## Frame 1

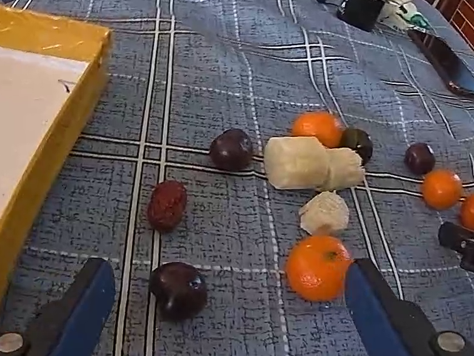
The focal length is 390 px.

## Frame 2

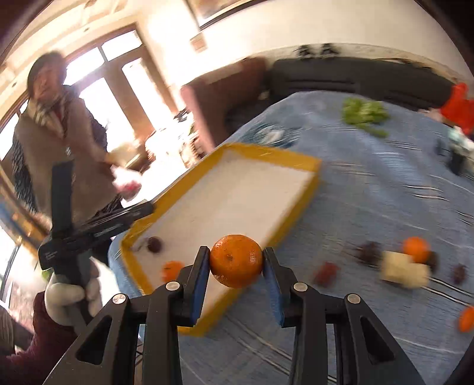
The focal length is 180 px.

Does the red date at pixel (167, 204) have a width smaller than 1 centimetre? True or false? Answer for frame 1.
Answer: false
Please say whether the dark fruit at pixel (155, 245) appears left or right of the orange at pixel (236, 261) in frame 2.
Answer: left
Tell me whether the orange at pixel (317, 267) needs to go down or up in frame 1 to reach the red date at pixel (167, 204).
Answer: up
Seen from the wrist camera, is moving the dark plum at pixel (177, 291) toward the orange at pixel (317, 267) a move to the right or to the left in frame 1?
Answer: right
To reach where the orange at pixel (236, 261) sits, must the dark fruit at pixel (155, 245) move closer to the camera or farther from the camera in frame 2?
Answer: closer
